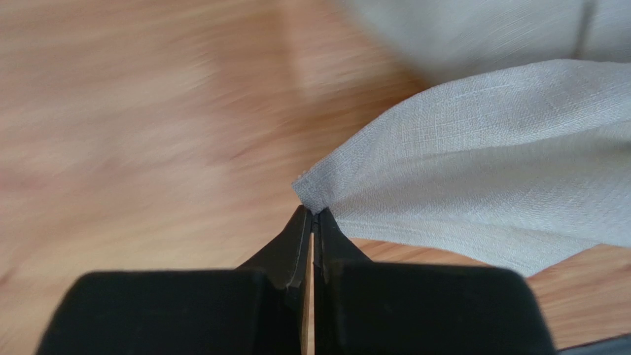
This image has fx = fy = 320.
(1) How long would a straight line from pixel (592, 233) to the napkin at (473, 185) be in mm? Roughly is fine. Don't use digits.
Solution: Seventy-eight millimetres
(2) Estimate, in the real 3D scene, the distance from pixel (98, 98) to pixel (109, 207). Report lengths in mm. Roughly is fine. Don't use digits.
Solution: Sixty-one millimetres
(3) how far is it pixel (37, 35) to pixel (530, 49)
Report lengths in mm. Roughly is fine. Don't use digits.
Solution: Two hundred thirty-nine millimetres
(4) distance pixel (441, 117) and pixel (97, 126)
Report lengths in mm. Roughly is fine. Don't use digits.
Solution: One hundred seventy-three millimetres
(5) Which one is less deep in the scene, pixel (530, 49) or pixel (37, 35)?
Solution: Pixel (37, 35)
(6) Can you tell how far pixel (98, 98) is from the camera in mm? Roughly is fine. Don't use digits.
Solution: One hundred fifty-one millimetres
